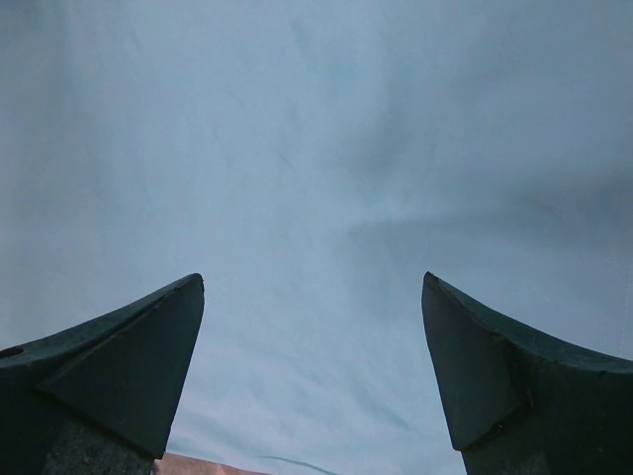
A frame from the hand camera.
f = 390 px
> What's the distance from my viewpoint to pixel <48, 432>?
Roughly 6.7 cm.
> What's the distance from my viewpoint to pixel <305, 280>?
Roughly 24.5 cm.
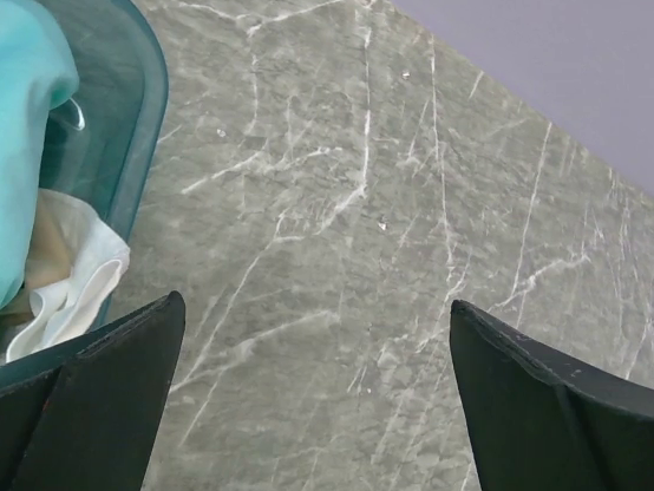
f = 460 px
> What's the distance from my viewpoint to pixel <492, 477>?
Roughly 10.7 cm.
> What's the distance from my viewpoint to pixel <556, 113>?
Roughly 67.5 cm.
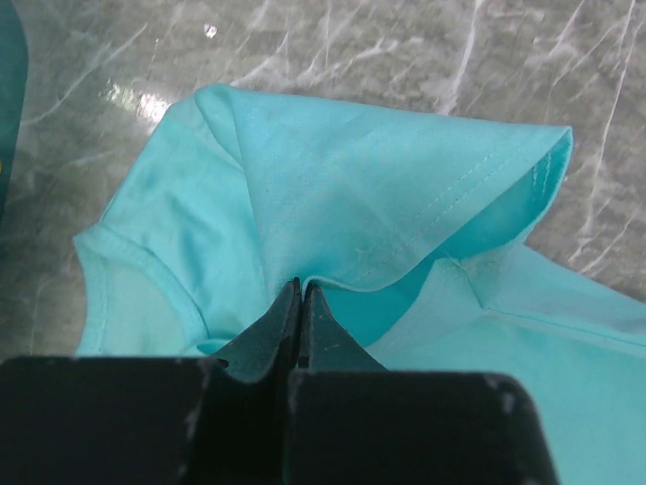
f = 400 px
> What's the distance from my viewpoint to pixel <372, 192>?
Roughly 18.0 cm.
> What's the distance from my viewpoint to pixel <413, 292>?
Roughly 20.7 cm.
